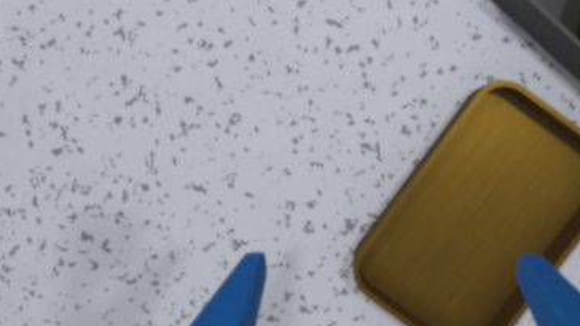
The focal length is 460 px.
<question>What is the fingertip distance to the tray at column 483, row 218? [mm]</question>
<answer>Approx. 230 millimeters.</answer>
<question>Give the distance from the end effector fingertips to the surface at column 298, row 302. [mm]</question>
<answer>Approx. 239 millimeters.</answer>
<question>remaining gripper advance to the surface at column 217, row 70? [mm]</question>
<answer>Approx. 228 millimeters.</answer>
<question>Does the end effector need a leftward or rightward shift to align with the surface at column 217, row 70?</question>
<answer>Left.</answer>
